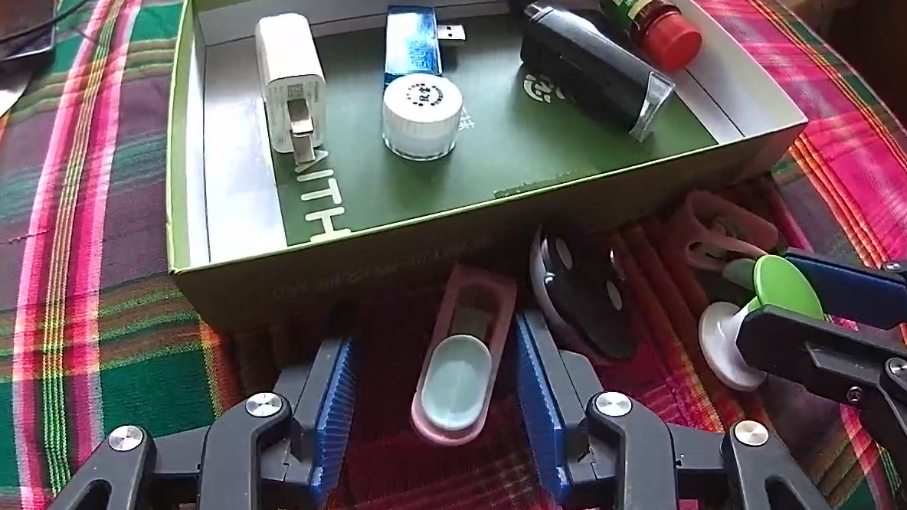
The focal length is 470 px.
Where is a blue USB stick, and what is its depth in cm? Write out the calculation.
Position in the image: (412, 40)
Endpoints: (385, 45), (439, 45)
Span in the image = 439 - 385 = 54 px
Actual span: about 2.1 cm
Distance = focal length * actual span / span in the image = 470 * 2.1 / 54 = 18.3 cm
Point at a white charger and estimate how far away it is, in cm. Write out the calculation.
Position in the image: (289, 79)
Endpoints: (263, 96), (325, 87)
Span in the image = sqrt((325 - 263)^2 + (96 - 87)^2) = 63 px
Actual span: about 2.0 cm
Distance = focal length * actual span / span in the image = 470 * 2.0 / 63 = 14.9 cm
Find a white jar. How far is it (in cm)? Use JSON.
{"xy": [421, 117], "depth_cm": 15.2}
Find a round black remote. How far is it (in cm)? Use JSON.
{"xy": [577, 293], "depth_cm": 11.4}
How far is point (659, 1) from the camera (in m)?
0.21
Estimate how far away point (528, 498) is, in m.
0.10
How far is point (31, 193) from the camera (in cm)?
14.2
